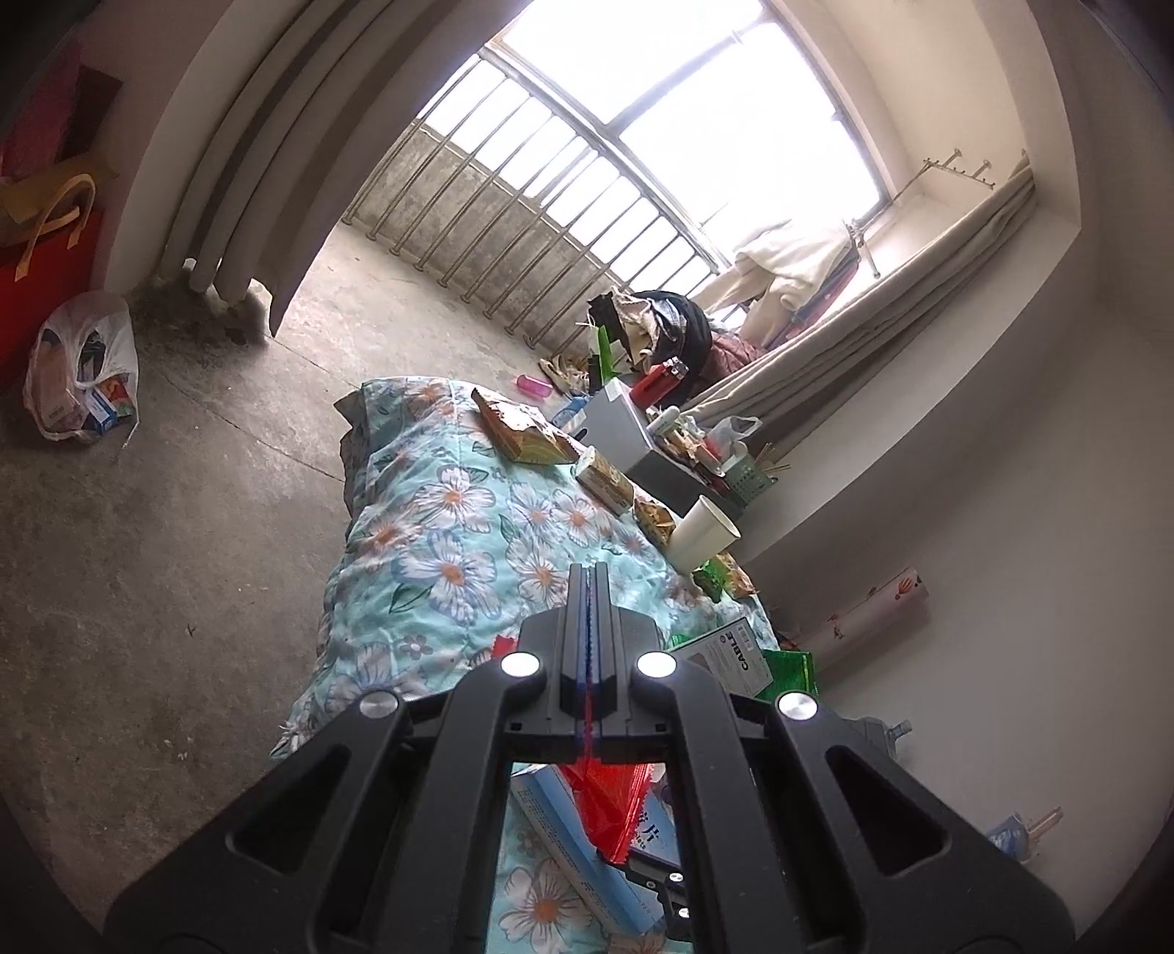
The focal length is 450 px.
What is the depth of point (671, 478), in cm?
129.0
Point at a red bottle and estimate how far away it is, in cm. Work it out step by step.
Location: (656, 378)
Edges: (635, 405), (680, 360)
Size in the image = √((680 − 635)² + (405 − 360)²) = 64 px
Real size ≈ 19.8 cm
Depth = focal length × real size ÷ size in the image = 450 × 19.8 ÷ 64 = 139.2 cm
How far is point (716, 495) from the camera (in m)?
1.413
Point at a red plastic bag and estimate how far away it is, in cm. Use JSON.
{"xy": [613, 807], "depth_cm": 11.6}
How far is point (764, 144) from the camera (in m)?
1.963
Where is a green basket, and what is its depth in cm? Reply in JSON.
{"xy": [748, 478], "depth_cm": 149.9}
